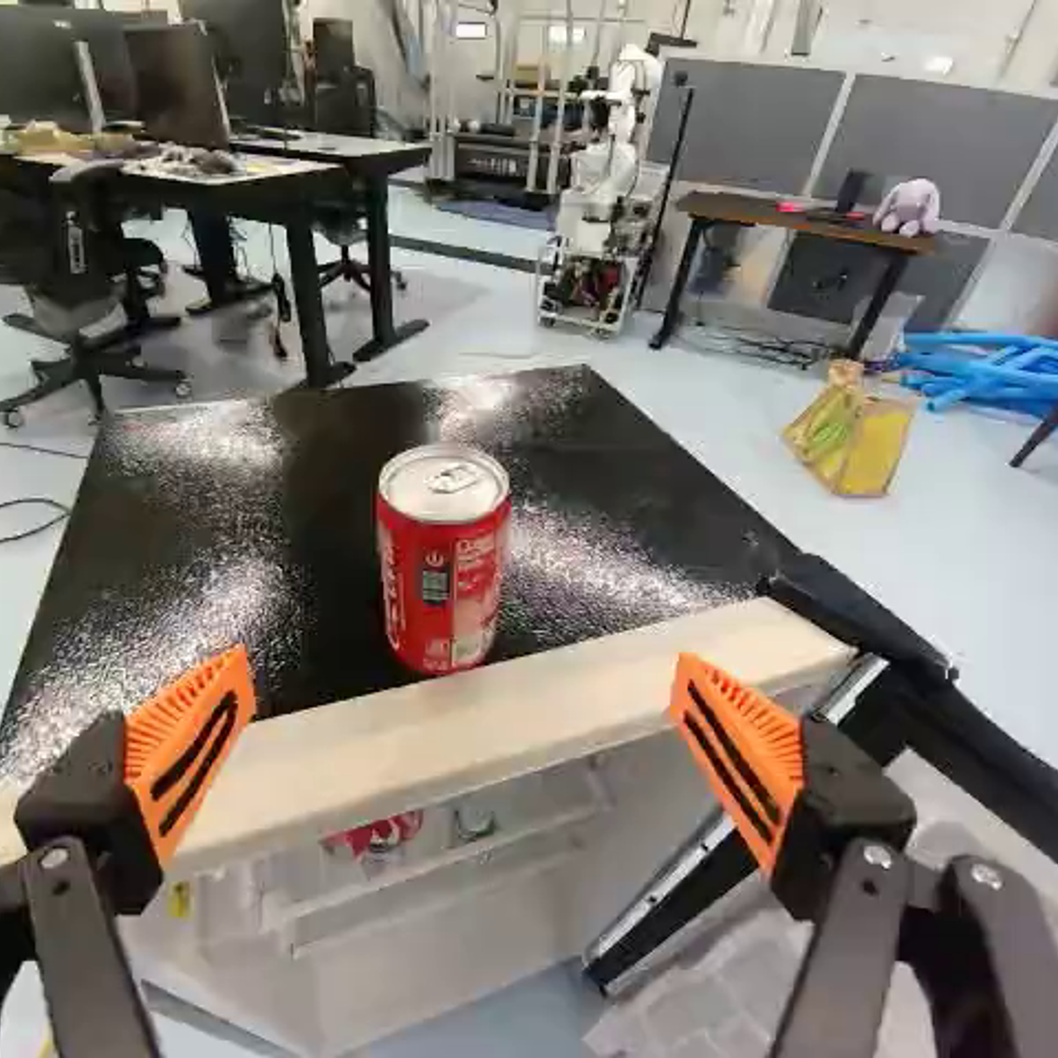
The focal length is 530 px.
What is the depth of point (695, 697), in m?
0.17
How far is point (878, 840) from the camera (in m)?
0.11
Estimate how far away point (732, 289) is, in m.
2.92
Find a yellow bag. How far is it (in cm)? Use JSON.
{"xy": [854, 435], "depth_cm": 174.6}
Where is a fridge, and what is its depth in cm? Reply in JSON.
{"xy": [342, 768], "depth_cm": 23.6}
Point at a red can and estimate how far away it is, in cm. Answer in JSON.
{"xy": [441, 563], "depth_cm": 21.4}
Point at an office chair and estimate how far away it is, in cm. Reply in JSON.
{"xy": [67, 265], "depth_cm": 148.3}
